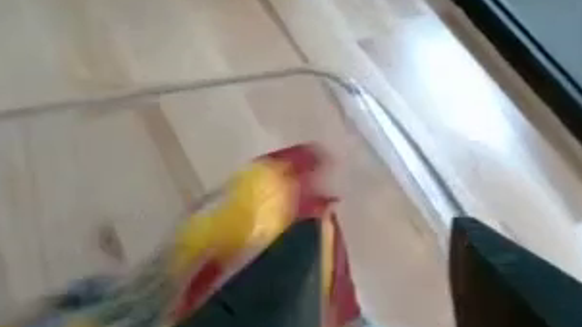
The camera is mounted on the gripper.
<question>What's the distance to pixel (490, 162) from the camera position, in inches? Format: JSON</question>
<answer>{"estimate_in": 13.7}</answer>
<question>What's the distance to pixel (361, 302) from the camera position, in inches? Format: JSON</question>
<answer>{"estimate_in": 11.0}</answer>
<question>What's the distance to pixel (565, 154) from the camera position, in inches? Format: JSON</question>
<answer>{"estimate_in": 14.4}</answer>
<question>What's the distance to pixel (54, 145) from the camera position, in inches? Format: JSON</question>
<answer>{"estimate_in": 11.6}</answer>
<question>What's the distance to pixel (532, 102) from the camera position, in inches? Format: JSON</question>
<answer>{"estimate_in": 15.2}</answer>
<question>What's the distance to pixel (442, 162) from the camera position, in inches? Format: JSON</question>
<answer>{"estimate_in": 13.4}</answer>
